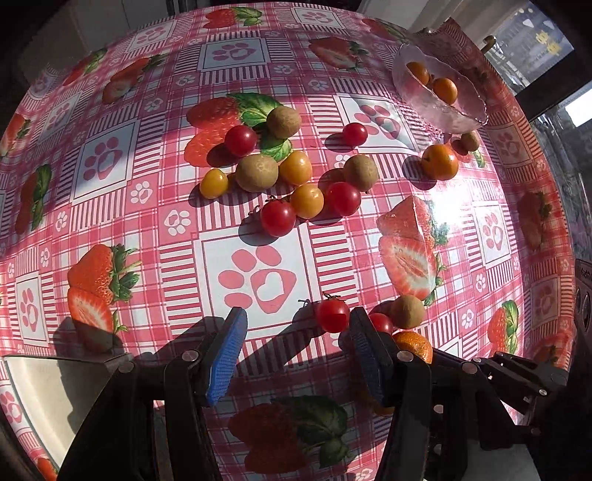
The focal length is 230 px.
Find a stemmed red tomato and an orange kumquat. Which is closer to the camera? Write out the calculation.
Stemmed red tomato: pixel (332, 315), depth ≈ 13.2 cm
Orange kumquat: pixel (440, 161), depth ≈ 15.7 cm
Comparison: 13.2 < 15.7
Answer: stemmed red tomato
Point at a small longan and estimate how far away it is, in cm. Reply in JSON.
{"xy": [470, 140], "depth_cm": 18.7}
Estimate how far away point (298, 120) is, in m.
0.146
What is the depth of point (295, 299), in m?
0.147
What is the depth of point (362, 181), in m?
0.146
